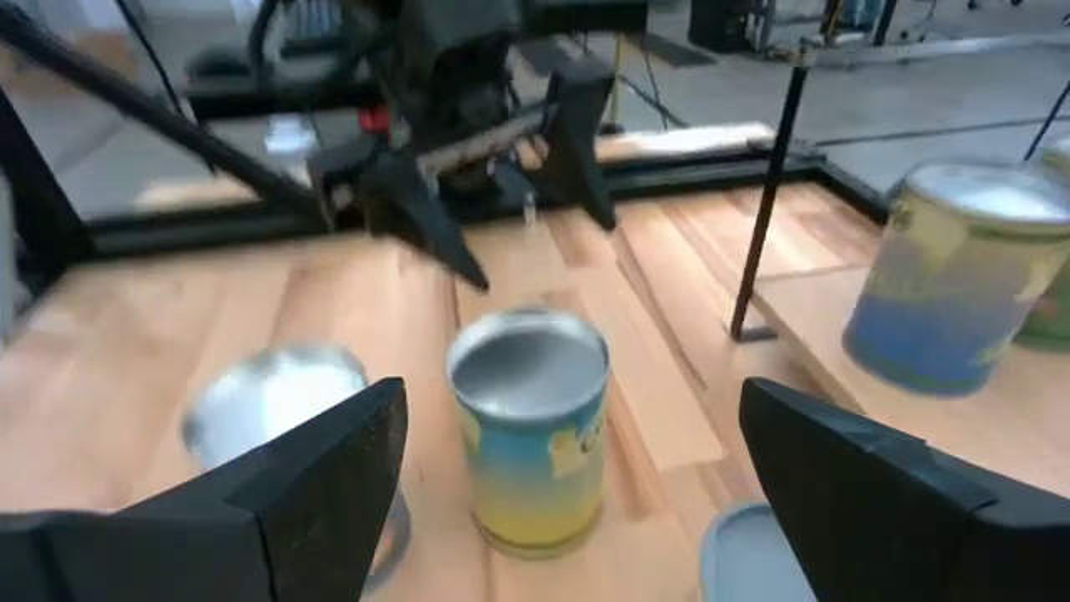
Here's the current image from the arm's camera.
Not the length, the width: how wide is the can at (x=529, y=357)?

approx. 0.057 m

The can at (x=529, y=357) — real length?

approx. 0.114 m

